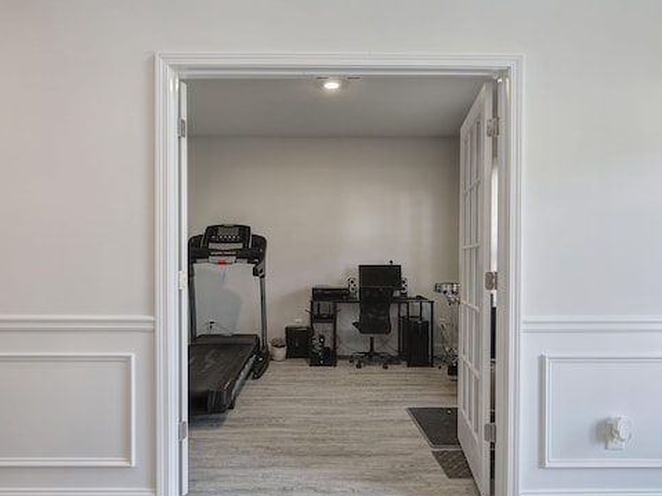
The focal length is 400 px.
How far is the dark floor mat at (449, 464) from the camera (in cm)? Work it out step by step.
Endpoints: (432, 451), (471, 477)
Actual size ~ 28.6 cm
Size in the image = sqrt((471 - 432)**2 + (477 - 451)**2) = 47 px
Distance from the camera = focal length * actual size / size in the image = 400 * 28.6 / 47 = 243.4 cm
